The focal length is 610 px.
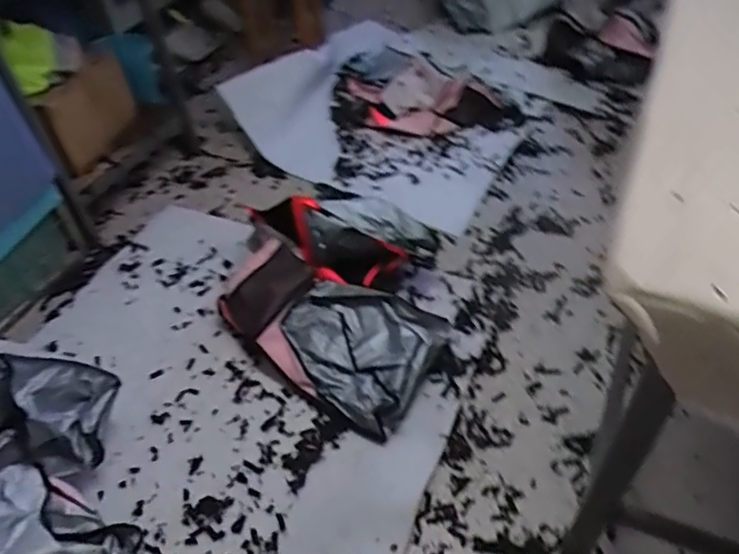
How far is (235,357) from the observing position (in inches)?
56.30

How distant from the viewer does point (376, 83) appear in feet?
7.246

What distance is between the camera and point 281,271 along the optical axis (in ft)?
4.884

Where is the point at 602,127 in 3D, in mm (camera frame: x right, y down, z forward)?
(790, -505, 2048)

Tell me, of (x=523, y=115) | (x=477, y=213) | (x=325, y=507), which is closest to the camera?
(x=325, y=507)

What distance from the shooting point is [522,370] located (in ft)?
4.500

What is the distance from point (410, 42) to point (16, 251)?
5.528ft

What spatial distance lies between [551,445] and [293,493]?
0.531 m

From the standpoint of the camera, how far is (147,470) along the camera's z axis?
1.243m

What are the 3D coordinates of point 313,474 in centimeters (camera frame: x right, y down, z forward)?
(-11.3, 40.0, 122.4)

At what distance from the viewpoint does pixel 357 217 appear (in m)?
1.448

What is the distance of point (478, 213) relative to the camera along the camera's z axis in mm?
1777

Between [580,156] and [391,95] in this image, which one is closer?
[580,156]

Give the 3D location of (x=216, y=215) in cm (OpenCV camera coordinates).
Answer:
(-47.3, -19.1, 187.1)

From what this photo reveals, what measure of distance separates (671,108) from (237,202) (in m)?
1.386

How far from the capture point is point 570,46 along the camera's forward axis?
89.49 inches

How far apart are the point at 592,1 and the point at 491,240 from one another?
1.205 m

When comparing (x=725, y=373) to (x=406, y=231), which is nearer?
(x=725, y=373)

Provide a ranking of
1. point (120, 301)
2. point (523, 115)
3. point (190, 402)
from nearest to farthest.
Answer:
point (190, 402) → point (120, 301) → point (523, 115)

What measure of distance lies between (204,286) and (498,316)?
75.7cm

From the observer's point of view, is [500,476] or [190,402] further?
[190,402]

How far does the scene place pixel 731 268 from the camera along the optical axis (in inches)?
23.09

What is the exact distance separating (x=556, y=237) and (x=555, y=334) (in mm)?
308
